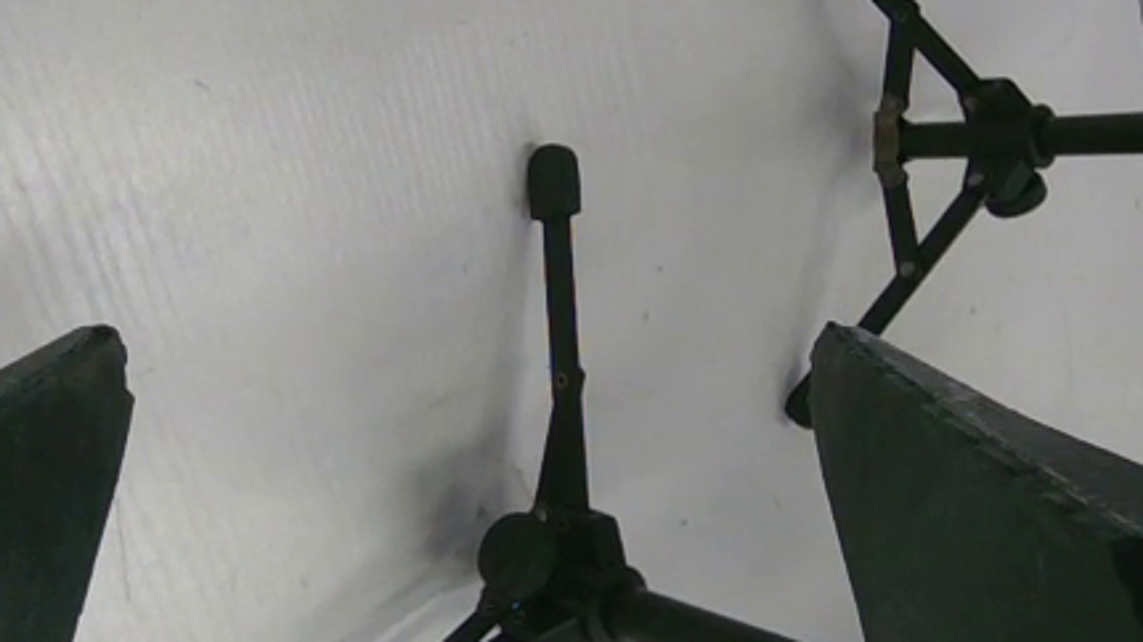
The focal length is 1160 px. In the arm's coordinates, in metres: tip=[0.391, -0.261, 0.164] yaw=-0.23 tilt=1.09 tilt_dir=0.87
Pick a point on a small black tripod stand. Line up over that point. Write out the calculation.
Small black tripod stand: at (568, 603)
Where the gripper would land: (66, 309)
Error right in the picture ≈ 0.115 m
Error up in the picture ≈ -0.077 m
Picture right, in the arm's axes = (cos(yaw), sin(yaw)) = (cos(-0.23), sin(-0.23)) = (0.974, -0.228)
Picture up, in the arm's axes = (-sin(yaw), cos(yaw)) = (0.228, 0.974)
Move = error right · picture right + error up · picture up = 0.115 · (0.974, -0.228) + (-0.077) · (0.228, 0.974) = (0.094, -0.101) m
Target = tip + move = (0.391, -0.261) + (0.094, -0.101) = (0.485, -0.362) m
Length of the move = √(0.094² + (-0.101)²) = 0.138 m
Lined up to begin with (within 0.02 m)? 0.138 ≥ 0.02, so no
